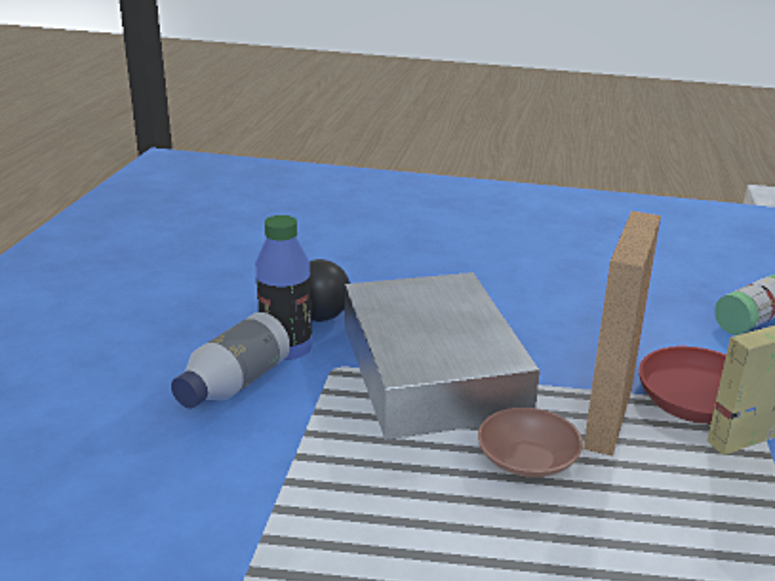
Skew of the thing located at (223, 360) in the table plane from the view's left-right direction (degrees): 57
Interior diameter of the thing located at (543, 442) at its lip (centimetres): 8
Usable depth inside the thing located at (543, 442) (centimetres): 2
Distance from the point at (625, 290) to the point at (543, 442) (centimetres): 16
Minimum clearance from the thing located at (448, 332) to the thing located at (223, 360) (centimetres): 6
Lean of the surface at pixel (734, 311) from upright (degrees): 1
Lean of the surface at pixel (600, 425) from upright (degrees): 0
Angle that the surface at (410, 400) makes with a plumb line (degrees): 0
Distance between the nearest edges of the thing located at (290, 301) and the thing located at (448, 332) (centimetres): 4
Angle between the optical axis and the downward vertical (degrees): 62
